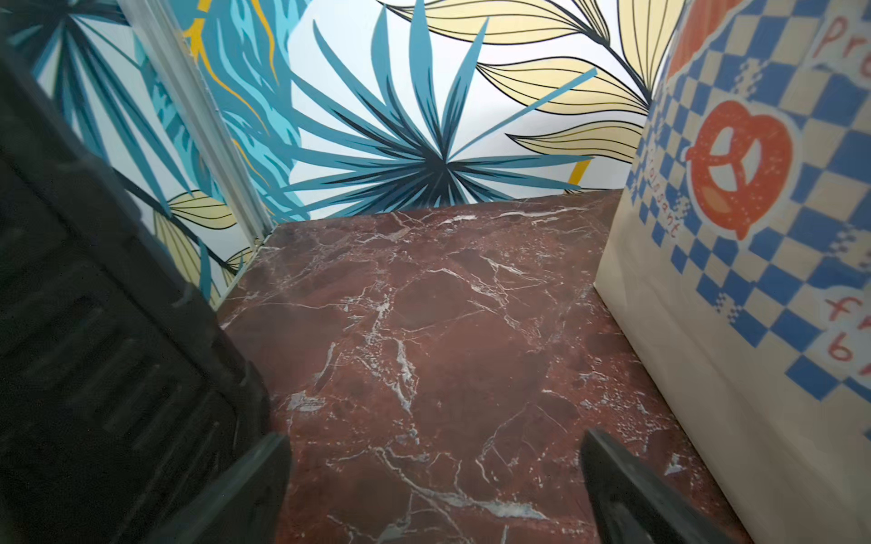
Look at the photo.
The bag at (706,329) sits 6 inches from the gripper's fingertips.
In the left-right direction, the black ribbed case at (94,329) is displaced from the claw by 5 inches to the left.
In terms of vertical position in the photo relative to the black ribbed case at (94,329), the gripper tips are further down.
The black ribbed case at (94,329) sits 5 inches from the camera.
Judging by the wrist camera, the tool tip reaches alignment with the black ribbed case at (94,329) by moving up.
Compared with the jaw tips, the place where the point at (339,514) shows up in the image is lower.
